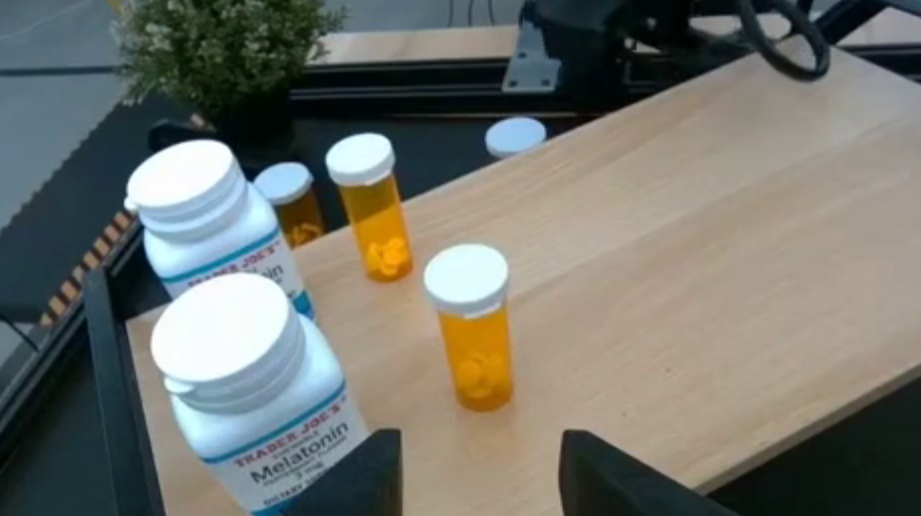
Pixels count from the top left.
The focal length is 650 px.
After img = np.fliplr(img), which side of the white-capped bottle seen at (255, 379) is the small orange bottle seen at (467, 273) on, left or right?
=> Left
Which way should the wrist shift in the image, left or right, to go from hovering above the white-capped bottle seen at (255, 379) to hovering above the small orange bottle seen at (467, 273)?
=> Right
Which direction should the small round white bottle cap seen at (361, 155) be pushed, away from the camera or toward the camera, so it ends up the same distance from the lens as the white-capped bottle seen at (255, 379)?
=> Toward the camera
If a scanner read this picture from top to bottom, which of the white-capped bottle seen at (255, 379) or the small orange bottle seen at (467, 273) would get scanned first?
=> The small orange bottle
